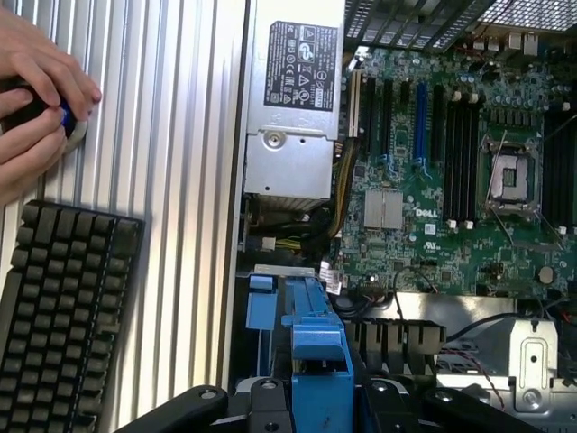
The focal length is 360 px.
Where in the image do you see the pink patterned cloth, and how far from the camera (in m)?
I can't spot any pink patterned cloth.
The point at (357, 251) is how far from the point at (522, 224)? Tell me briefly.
Best guess: 0.202 m.
